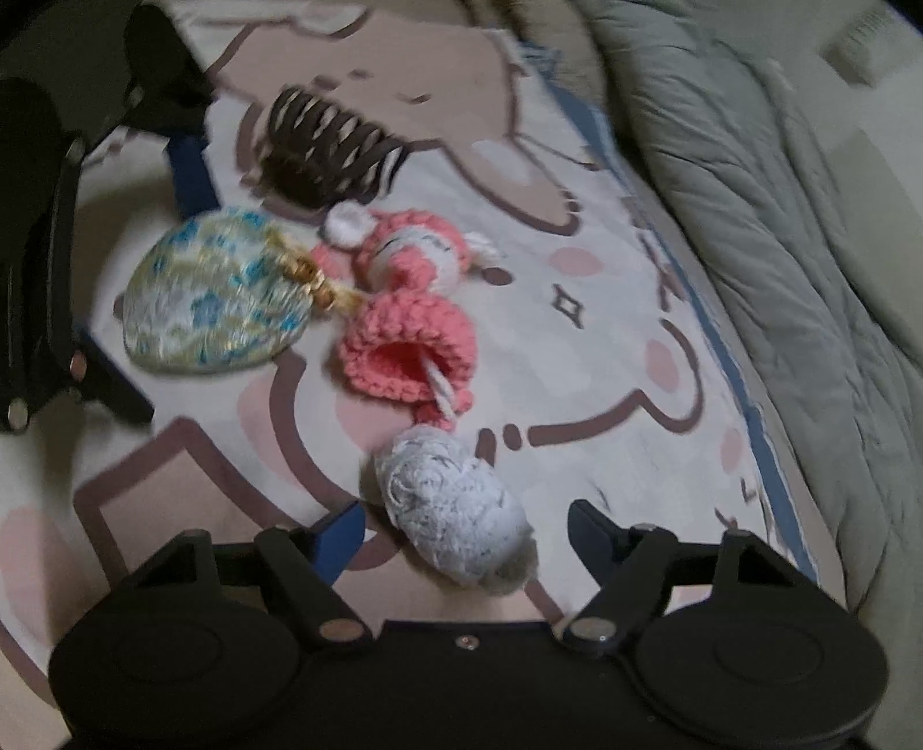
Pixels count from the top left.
Input: How big is the yarn ball along its longest side?
Output: 0.079 meters.
Input: Can the hand, opened 0.021 meters, get around the yarn ball?
Output: No.
Input: What's the length of the vector from the yarn ball located at (450,508) to the doll located at (403,311)?
Output: The distance is about 0.078 meters.
Input: The yarn ball — depth?
Output: I'd estimate 0.157 meters.
Input: i need the depth for the doll
Output: Its depth is about 0.164 meters.
